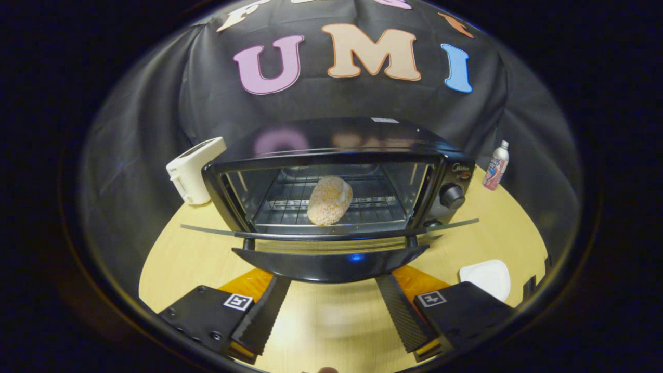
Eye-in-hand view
Which would the camera see as farther away: point [314, 100] or point [284, 134]?
Answer: Point [314, 100]
what's the real distance point [284, 134] to the food located at [329, 200]
(Unit: inches)
Answer: 5.3 in
Is point [265, 95] more remote from the camera than the food located at [329, 200]? Yes or no?
Answer: Yes
I'd like the distance from the camera to point [234, 108]. (Unit: inches)
Answer: 22.4 in
